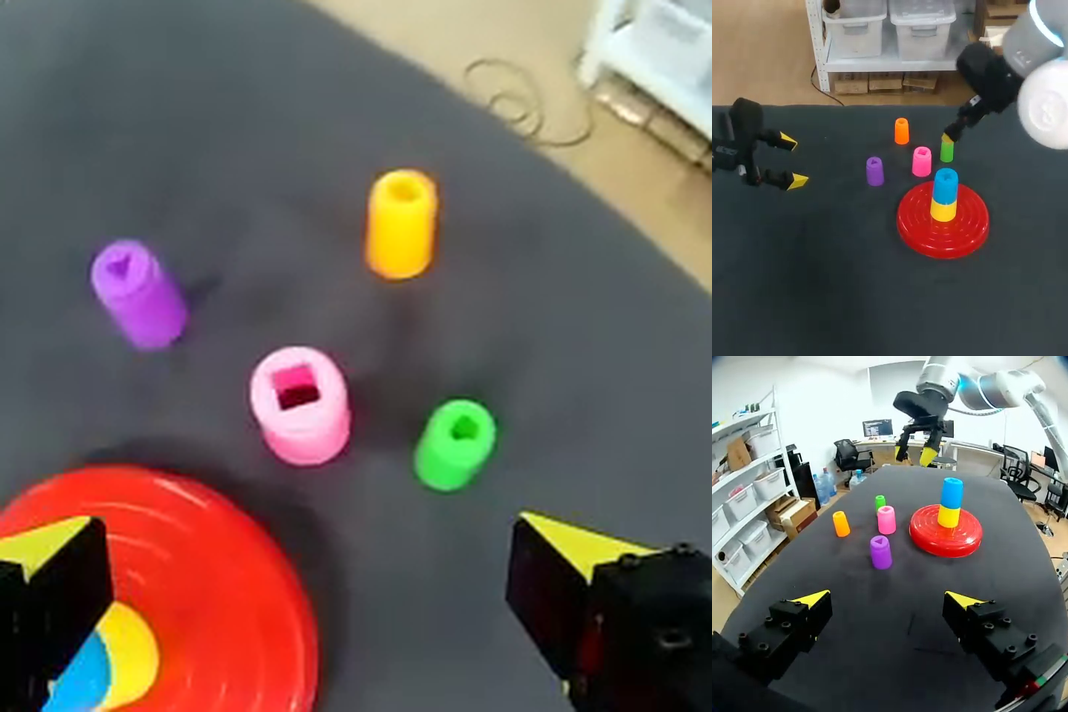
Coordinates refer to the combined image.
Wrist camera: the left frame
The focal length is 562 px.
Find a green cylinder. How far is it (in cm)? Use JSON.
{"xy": [454, 445], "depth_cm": 20.8}
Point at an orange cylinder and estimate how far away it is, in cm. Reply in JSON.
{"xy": [400, 223], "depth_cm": 25.8}
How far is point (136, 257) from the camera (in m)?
0.246
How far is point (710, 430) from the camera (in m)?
0.239
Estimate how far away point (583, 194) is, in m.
0.305
